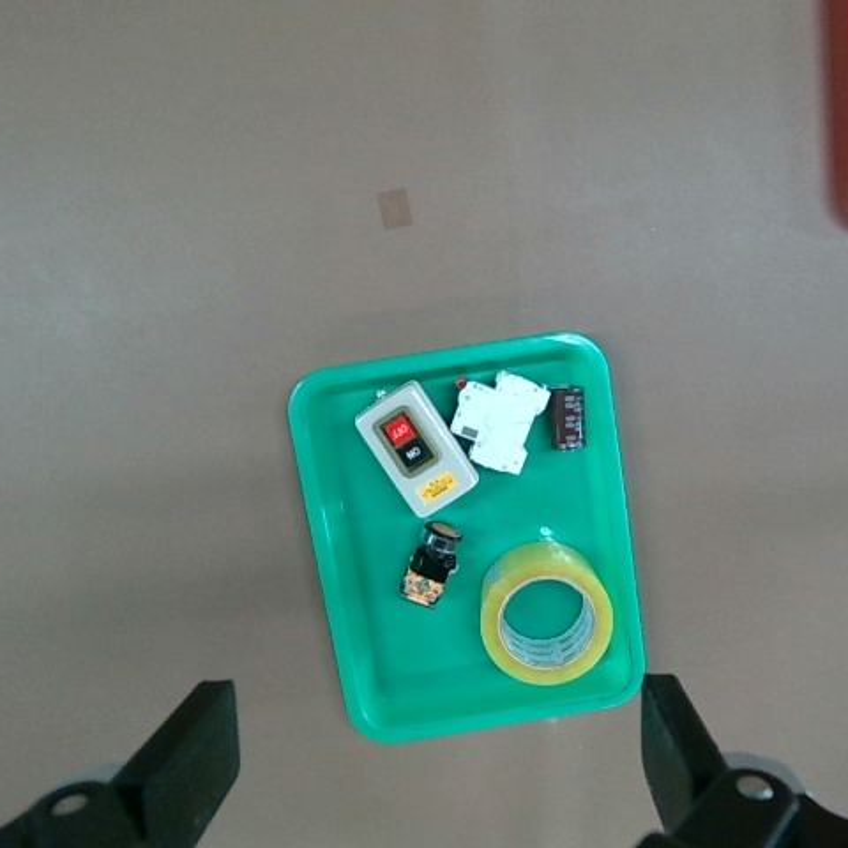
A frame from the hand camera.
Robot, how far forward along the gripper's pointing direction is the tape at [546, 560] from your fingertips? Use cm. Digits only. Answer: 39.3
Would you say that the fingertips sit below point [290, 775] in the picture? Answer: no
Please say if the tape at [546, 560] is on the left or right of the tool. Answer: right
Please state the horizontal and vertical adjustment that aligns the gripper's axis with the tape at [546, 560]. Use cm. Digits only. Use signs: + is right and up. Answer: [5.9, -7.8]
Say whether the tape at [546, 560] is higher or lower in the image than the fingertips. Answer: higher
